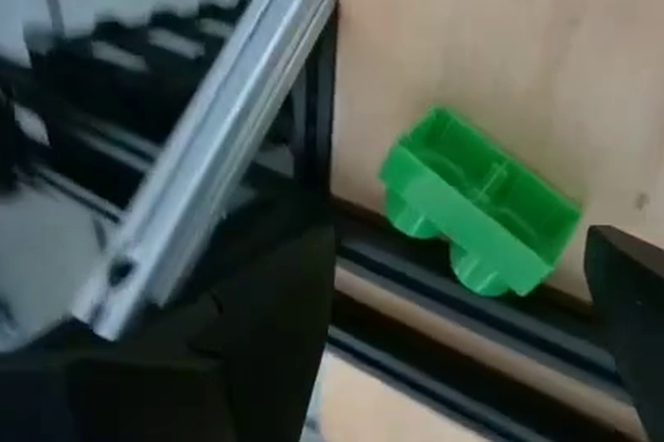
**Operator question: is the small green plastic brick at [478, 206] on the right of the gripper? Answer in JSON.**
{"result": true}

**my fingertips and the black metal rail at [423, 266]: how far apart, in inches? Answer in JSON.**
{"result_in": 3.8}

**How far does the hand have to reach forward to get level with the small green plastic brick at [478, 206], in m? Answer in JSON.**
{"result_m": 0.053}

